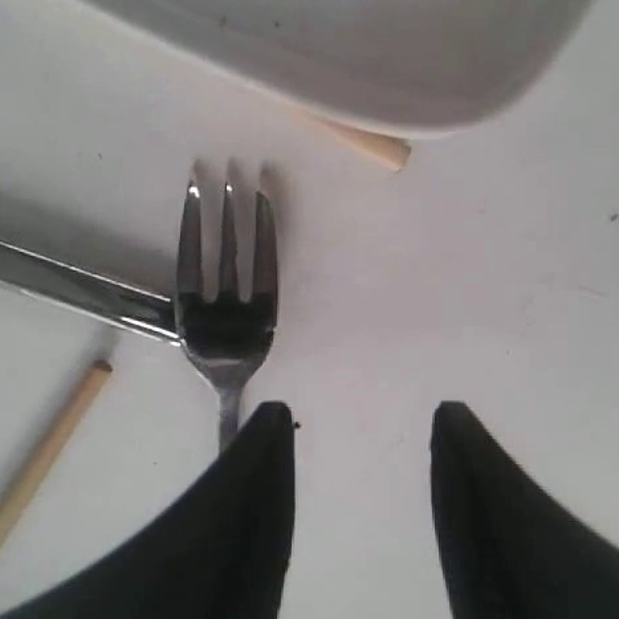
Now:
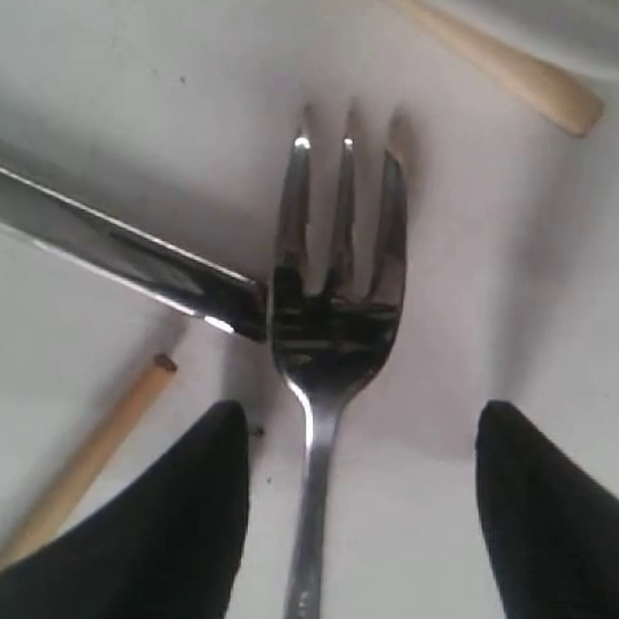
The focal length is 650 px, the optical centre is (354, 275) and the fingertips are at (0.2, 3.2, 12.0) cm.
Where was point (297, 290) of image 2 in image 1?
[198, 301]
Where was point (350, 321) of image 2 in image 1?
[239, 320]
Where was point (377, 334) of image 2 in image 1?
[260, 328]
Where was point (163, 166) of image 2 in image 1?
[88, 217]
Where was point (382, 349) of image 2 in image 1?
[261, 338]
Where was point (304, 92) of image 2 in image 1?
[192, 154]
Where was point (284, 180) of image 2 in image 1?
[182, 220]
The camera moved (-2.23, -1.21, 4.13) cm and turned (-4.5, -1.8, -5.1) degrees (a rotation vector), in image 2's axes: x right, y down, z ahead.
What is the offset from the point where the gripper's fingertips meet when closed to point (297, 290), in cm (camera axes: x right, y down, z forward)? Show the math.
Same point in image 1: (198, 301)
Lens distortion: small
Without the rotation = (198, 301) rotated by (4.5, 1.8, 5.1) degrees = (220, 237)
Parallax in x = 220 - 297 = -77 px
Pixels from centre = 220 - 354 = -134 px
Depth = (focal length * move right - pixels from centre * move ahead) / parallax = (650 * (-2.23) - (-134) * 4.13) / (-77) = (-1449.5 - (-553.42)) / (-77) = -896.08 / (-77) = 11.6 cm
Right of the camera = (x - centre x) * depth / focal length = (297 - 354) * 11.6 / 650 = -1.0 cm
Down from the camera = (y - centre y) * depth / focal length = (290 - 275) * 11.6 / 650 = 0.3 cm
Offset = (right, down, depth) - fingertips = (-1.0, 0.3, 11.6) - (0.2, 3.2, 12.0) = (-1.2, -2.9, -0.4) cm
Between the fingers? no
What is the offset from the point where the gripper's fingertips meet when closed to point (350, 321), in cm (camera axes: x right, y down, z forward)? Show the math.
Same point in image 1: (239, 320)
Lens distortion: small
Without the rotation = (239, 320) rotated by (4.5, 1.8, 5.1) degrees = (259, 259)
Parallax in x = 259 - 350 = -91 px
Pixels from centre = 259 - 354 = -95 px
Depth = (focal length * move right - pixels from centre * move ahead) / parallax = (650 * (-2.23) - (-95) * 4.13) / (-91) = (-1449.5 - (-392.35)) / (-91) = -1057.15 / (-91) = 11.6 cm
Right of the camera = (x - centre x) * depth / focal length = (350 - 354) * 11.6 / 650 = -0.1 cm
Down from the camera = (y - centre y) * depth / focal length = (321 - 275) * 11.6 / 650 = 0.8 cm
Offset = (right, down, depth) - fingertips = (-0.1, 0.8, 11.6) - (0.2, 3.2, 12.0) = (-0.3, -2.4, -0.4) cm
Between the fingers? no
